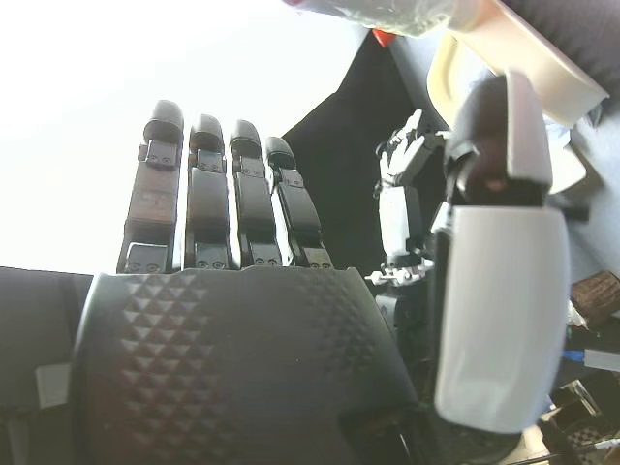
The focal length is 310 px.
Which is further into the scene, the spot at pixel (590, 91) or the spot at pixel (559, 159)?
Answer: The spot at pixel (559, 159).
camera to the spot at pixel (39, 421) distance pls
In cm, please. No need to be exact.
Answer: ~153 cm.
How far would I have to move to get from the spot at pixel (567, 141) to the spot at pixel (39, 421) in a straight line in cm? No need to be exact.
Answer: ~232 cm.
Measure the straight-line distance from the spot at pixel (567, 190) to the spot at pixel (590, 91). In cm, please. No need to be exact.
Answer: ~21 cm.
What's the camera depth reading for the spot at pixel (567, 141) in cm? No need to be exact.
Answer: ~24 cm.
